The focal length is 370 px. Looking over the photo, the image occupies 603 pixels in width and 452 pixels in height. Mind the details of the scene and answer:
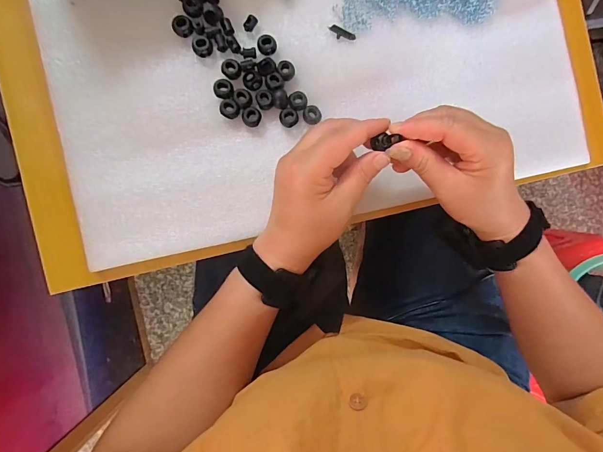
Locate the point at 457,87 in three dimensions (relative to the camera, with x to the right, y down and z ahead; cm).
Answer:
(16.6, -14.6, 37.0)

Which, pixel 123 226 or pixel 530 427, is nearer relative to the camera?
pixel 530 427

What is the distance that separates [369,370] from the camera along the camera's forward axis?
27.5cm

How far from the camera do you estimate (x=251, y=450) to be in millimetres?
218

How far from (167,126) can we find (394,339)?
0.304 m

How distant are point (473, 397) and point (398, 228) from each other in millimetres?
261

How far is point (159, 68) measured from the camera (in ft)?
1.172

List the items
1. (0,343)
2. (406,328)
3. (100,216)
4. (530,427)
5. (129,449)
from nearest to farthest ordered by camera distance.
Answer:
(530,427)
(129,449)
(100,216)
(406,328)
(0,343)

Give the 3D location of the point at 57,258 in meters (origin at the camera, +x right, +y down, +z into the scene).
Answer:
(-0.217, 0.029, 0.362)

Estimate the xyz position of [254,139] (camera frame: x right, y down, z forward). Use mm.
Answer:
(-42, -83, 361)

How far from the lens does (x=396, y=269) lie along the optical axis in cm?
47.7

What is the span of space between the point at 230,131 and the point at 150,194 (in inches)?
3.67

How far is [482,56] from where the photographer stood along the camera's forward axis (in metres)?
0.370

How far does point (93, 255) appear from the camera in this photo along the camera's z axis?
1.145 feet

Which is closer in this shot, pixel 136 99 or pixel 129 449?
pixel 129 449

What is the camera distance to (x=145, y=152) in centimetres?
35.3

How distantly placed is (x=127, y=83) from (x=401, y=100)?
0.843 ft

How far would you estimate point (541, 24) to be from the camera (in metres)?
0.370

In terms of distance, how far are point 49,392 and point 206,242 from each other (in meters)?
0.359

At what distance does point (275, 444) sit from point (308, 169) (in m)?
0.184

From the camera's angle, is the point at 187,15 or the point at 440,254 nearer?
the point at 187,15

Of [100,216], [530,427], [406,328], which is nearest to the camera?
[530,427]

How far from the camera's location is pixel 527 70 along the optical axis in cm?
37.0
